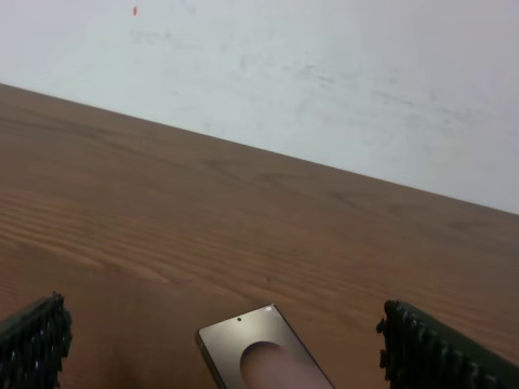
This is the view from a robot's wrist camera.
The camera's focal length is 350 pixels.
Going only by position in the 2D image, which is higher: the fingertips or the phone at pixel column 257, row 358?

the fingertips

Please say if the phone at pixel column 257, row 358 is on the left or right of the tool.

right

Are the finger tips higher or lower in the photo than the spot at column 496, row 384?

higher

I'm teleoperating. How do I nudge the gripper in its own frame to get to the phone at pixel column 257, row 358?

right by 1.9 centimeters, down by 15.4 centimeters, forward by 11.2 centimeters

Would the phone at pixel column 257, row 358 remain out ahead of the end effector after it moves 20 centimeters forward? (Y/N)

N

